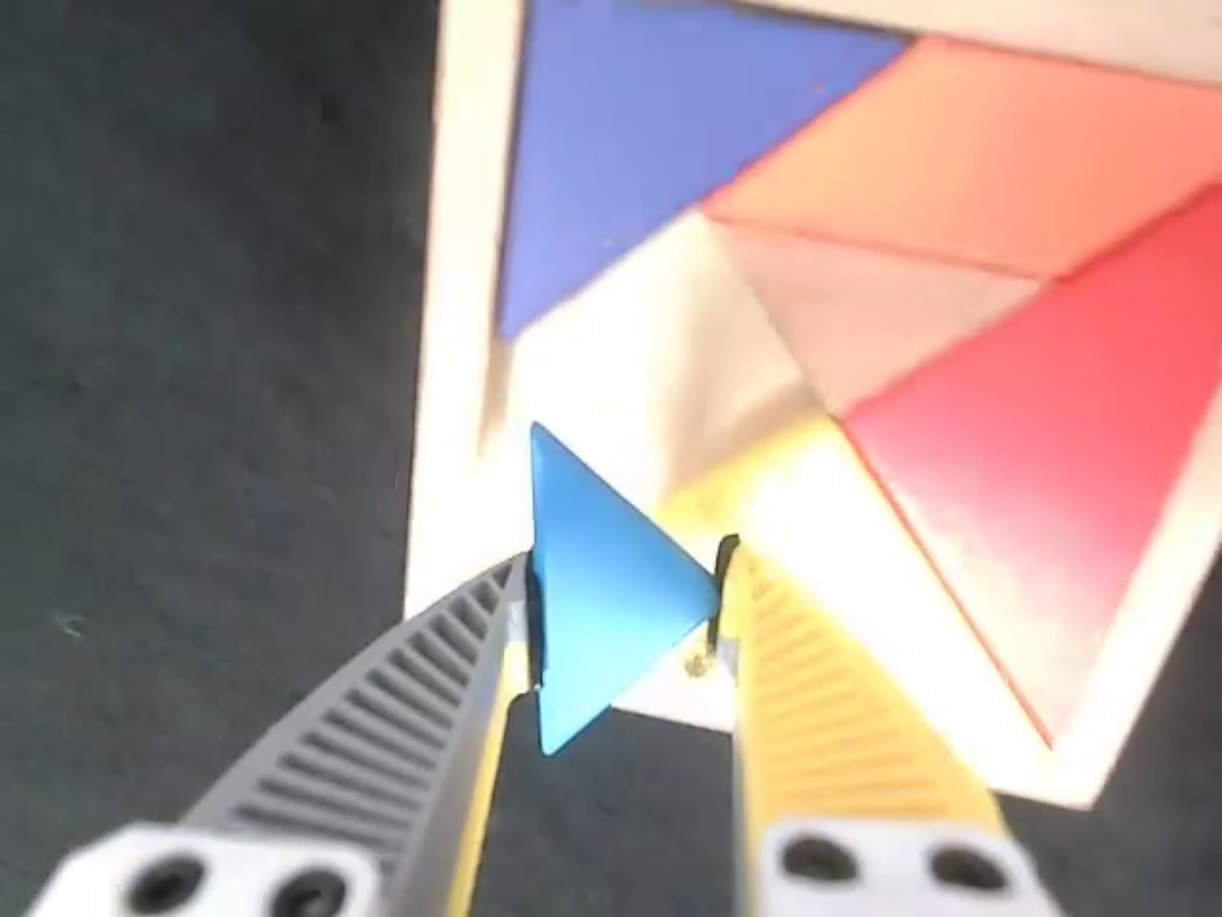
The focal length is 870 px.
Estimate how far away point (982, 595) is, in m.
0.134
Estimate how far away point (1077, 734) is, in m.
0.142
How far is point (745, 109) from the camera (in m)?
0.113
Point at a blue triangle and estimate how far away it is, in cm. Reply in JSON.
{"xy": [621, 591], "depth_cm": 11.4}
